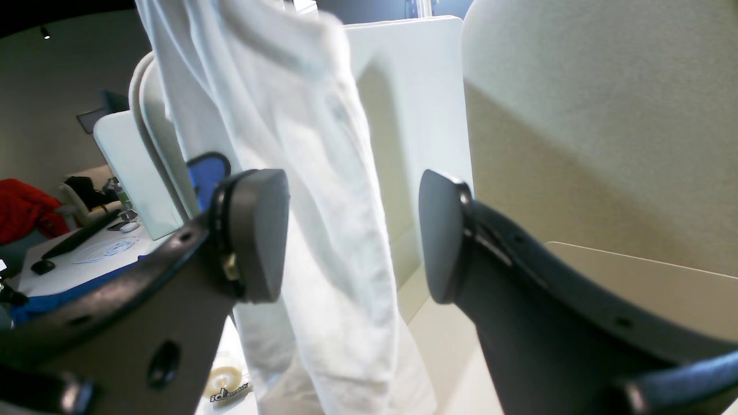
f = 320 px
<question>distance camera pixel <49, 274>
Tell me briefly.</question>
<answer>Pixel <49, 274> is at a depth of 123.4cm.</answer>
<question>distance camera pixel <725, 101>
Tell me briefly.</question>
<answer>Pixel <725, 101> is at a depth of 29.7cm.</answer>
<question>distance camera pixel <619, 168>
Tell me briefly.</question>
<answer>Pixel <619, 168> is at a depth of 39.4cm.</answer>
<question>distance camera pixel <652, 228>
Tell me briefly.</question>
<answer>Pixel <652, 228> is at a depth of 39.3cm.</answer>
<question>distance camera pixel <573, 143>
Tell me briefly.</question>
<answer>Pixel <573, 143> is at a depth of 42.0cm.</answer>
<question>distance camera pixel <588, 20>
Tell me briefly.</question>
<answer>Pixel <588, 20> is at a depth of 34.3cm.</answer>
